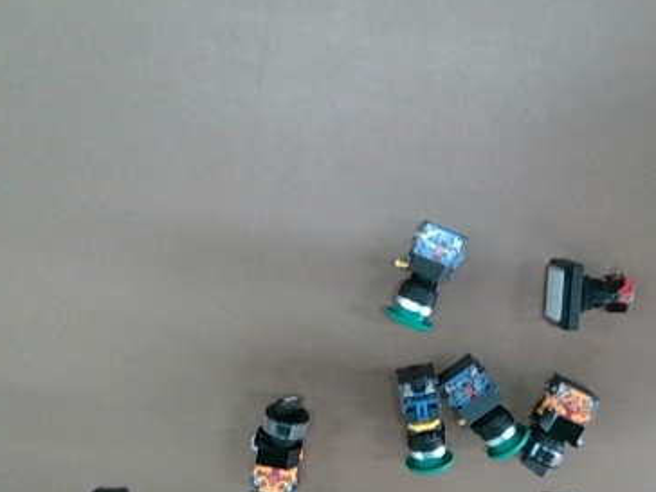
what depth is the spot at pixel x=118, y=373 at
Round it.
About 56 cm.

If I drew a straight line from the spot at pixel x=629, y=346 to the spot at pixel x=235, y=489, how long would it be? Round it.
About 34 cm.

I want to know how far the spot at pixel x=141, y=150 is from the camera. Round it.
About 53 cm.

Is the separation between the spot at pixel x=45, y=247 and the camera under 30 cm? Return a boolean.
False

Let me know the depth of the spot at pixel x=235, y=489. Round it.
About 57 cm.

